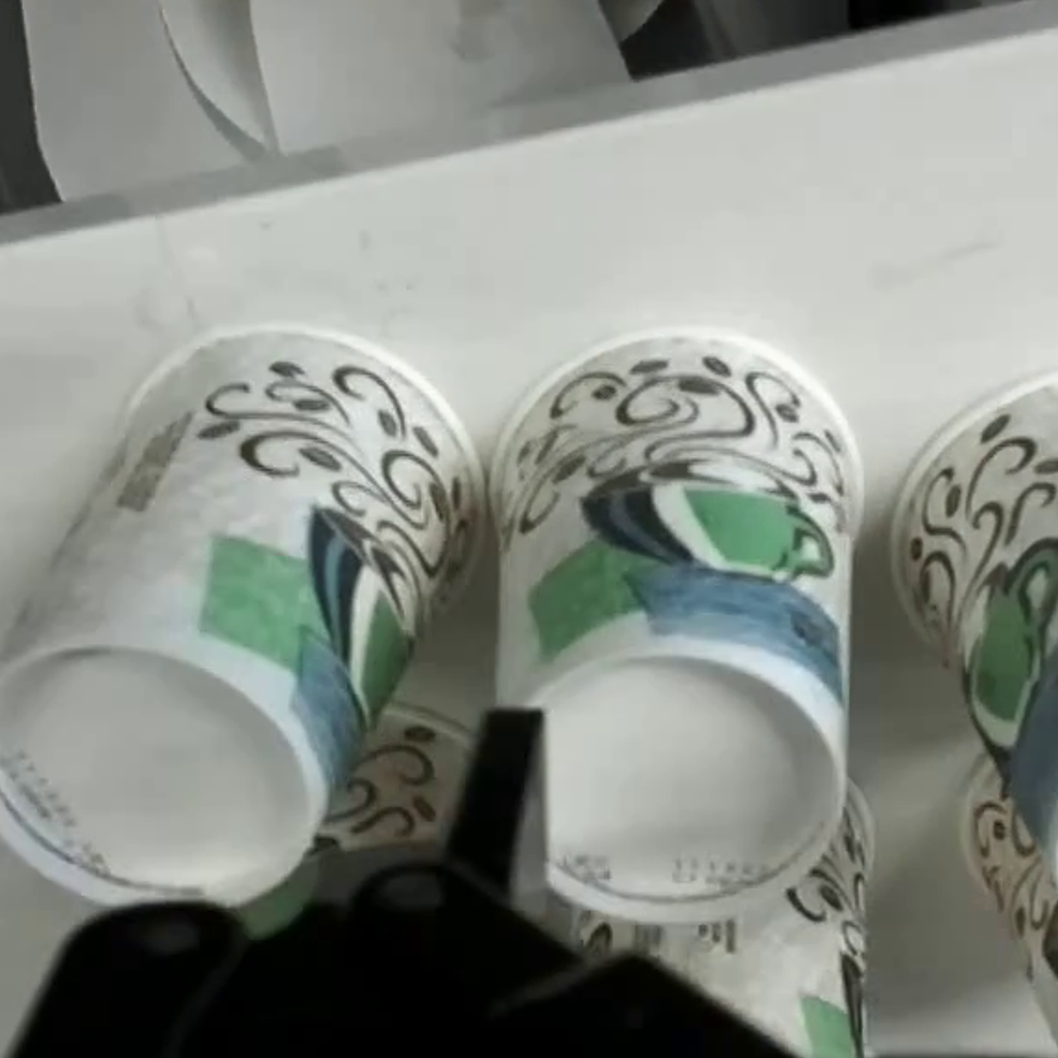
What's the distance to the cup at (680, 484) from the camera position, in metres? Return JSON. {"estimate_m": 0.252}
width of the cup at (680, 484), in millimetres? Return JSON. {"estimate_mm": 63}
